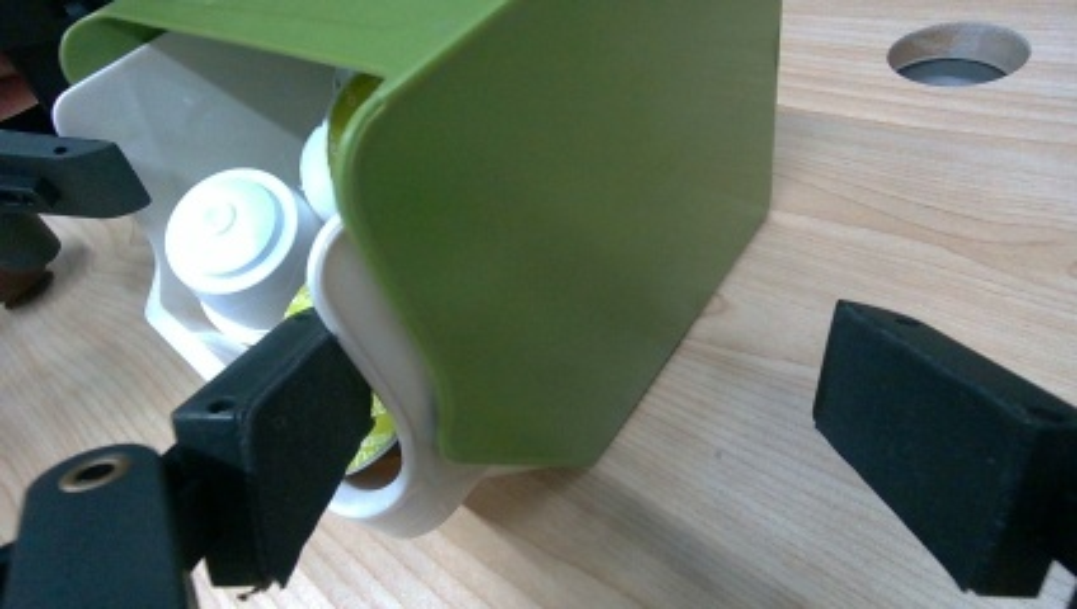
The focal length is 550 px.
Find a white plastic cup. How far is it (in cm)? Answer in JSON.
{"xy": [240, 232], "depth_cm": 13.6}
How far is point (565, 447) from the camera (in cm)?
14.4
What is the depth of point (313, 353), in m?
0.071
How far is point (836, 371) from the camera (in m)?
0.090
